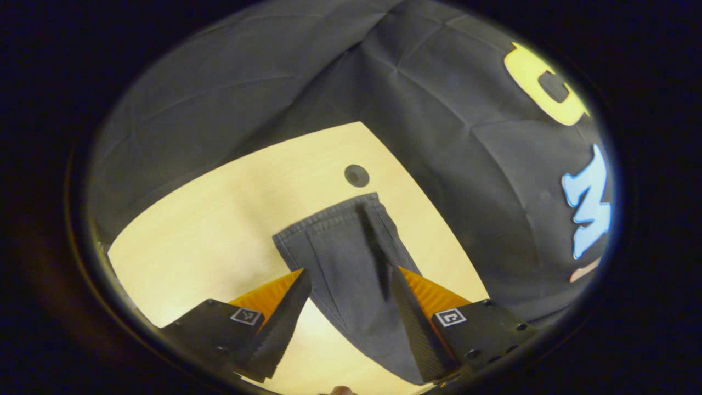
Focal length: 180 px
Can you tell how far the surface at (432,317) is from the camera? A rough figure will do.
61mm
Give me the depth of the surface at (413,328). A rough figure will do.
65mm
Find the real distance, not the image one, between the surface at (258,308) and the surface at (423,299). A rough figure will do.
95mm
